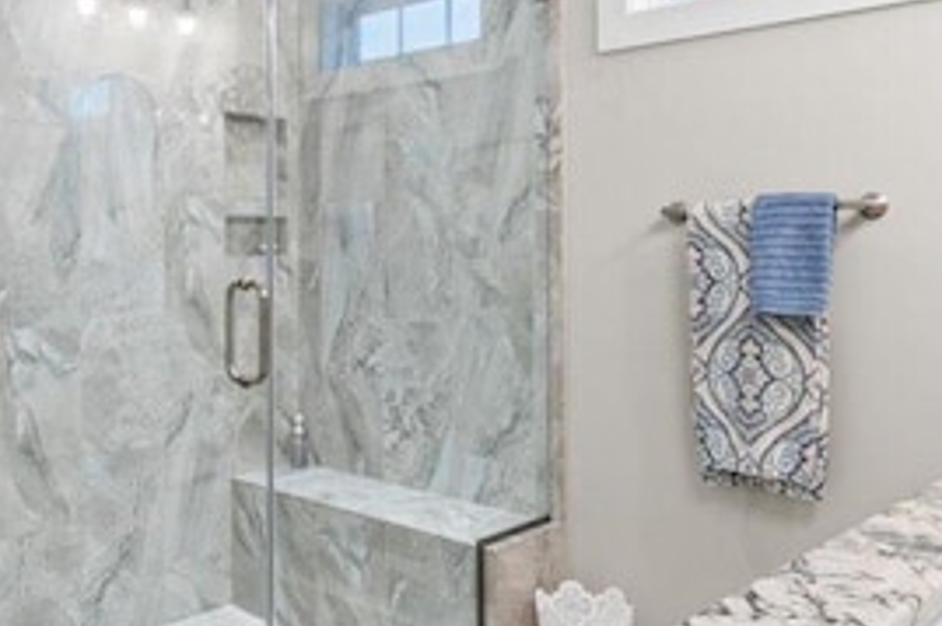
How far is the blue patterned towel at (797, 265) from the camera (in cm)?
227.7
